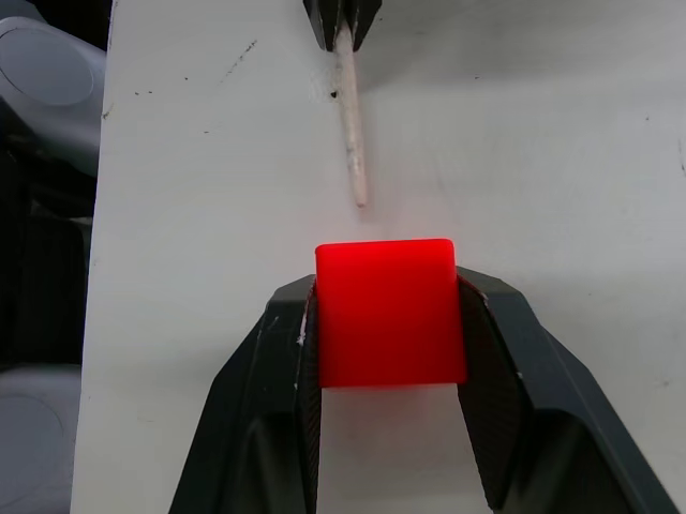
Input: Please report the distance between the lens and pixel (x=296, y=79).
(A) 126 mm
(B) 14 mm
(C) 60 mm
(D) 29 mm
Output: (A) 126 mm
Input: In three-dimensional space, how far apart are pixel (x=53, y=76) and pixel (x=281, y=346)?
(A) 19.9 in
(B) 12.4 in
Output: (B) 12.4 in
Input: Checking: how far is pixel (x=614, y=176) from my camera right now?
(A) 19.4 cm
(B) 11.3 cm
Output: (B) 11.3 cm
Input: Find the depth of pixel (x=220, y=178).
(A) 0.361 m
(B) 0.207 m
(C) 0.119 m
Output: (C) 0.119 m
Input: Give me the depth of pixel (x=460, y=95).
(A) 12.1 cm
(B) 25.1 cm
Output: (A) 12.1 cm
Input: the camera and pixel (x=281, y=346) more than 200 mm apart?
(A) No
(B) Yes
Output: (A) No
